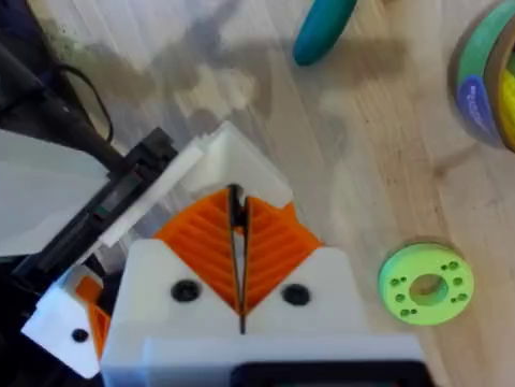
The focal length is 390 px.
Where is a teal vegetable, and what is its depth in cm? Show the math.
Pixel: (326, 26)
Opposite edges: (304, 21), (338, 37)
Size in pixels = sqrt((338 - 304)^2 + (37 - 21)^2) = 38 px
Actual size: about 3.0 cm
Depth = focal length * actual size / size in pixels = 390 * 3.0 / 38 = 30.8 cm
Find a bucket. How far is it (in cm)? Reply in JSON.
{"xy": [472, 66], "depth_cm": 29.2}
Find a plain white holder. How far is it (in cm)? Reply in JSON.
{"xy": [222, 156], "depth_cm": 20.4}
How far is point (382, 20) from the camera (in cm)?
33.6
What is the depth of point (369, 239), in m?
0.402
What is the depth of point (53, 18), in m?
0.358
